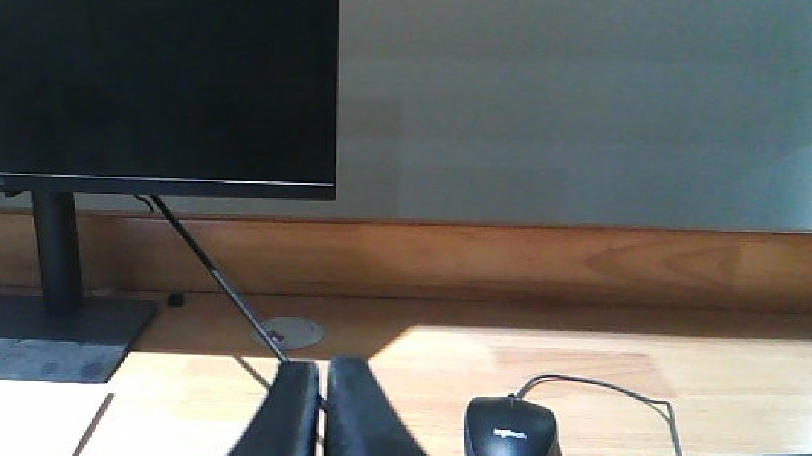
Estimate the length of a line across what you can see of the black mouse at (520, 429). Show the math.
Actual size ≈ 5.8 cm
Edges: (465, 433), (556, 427)
Apparent size = √((556 - 465)² + (433 - 427)²) = 91 px
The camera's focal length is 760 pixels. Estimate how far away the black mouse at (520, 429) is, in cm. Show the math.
Depth = focal length · actual size / apparent size = 760 · 5.8 / 91 = 48.4 cm
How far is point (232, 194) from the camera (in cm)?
56.7
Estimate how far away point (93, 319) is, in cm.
70.2
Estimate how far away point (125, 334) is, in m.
0.67
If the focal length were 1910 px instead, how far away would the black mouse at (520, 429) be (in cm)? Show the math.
Depth = focal length · actual size / apparent size = 1910 · 5.8 / 91 = 121.7 cm
